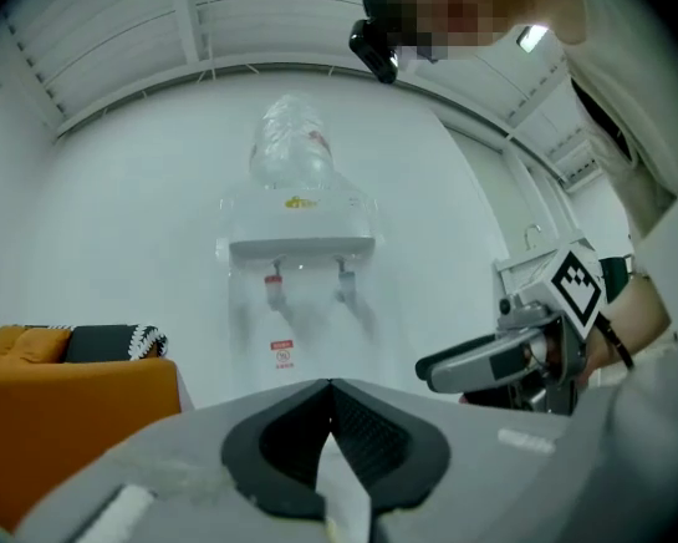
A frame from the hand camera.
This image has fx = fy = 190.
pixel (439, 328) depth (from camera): 709 mm.
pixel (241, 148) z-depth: 780 mm.
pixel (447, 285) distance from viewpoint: 782 mm.
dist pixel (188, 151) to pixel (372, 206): 990 mm.
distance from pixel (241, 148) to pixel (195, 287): 712 mm.
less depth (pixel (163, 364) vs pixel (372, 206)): Pixel (163, 364).
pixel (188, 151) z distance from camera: 717 mm.
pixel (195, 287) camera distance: 551 mm.
